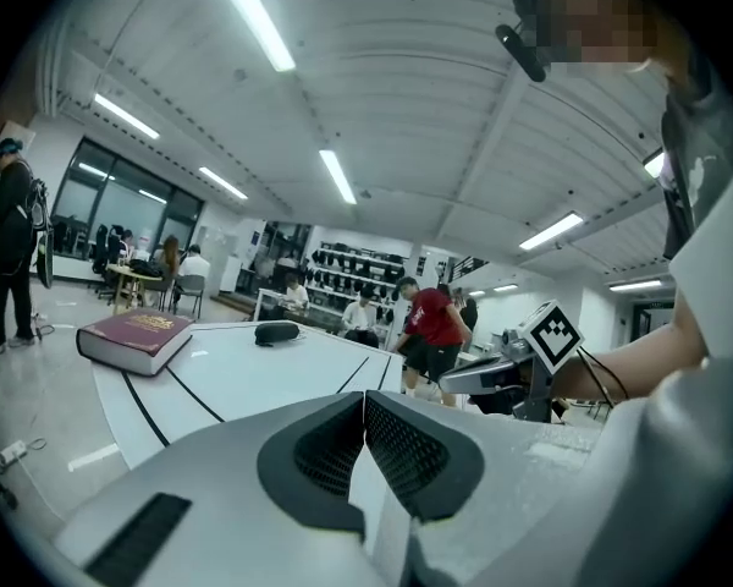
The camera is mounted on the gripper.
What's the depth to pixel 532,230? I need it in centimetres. 246.2 cm
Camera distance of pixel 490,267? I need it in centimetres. 481.6 cm
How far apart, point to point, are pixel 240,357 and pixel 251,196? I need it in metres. 4.929 m
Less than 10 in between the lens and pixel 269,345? no
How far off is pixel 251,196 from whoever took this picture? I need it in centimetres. 377.0 cm
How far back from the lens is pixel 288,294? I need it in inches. 101.1 in
